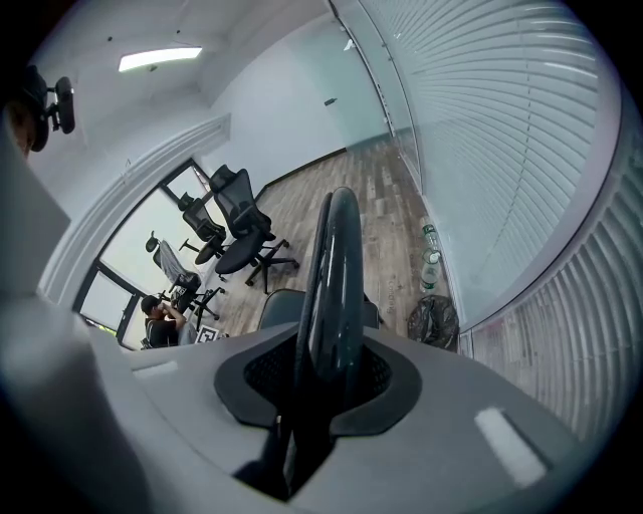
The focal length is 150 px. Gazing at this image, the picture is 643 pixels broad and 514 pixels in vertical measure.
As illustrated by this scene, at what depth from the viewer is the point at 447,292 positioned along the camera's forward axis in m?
0.669

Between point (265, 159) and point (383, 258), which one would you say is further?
point (265, 159)

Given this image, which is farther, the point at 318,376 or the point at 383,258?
the point at 383,258

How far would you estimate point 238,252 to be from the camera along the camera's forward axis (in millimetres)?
1135

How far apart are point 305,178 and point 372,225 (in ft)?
6.744

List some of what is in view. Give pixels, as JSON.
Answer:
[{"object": "person", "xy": [162, 311]}]

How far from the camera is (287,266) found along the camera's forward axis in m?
1.466

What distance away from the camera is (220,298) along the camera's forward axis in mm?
1633

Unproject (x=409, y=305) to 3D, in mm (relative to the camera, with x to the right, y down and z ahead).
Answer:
(516, 323, 773)

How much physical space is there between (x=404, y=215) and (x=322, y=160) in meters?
2.479

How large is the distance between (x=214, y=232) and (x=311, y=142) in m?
2.445

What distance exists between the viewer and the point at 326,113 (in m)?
2.147

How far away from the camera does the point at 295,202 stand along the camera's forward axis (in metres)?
2.300

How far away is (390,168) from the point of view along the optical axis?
1682 millimetres

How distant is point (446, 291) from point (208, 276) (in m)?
2.893

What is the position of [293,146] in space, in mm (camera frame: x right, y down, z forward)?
(-547, -2152, 2742)

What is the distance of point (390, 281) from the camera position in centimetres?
91.6

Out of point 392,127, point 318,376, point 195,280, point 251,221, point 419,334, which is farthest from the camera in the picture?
point 392,127
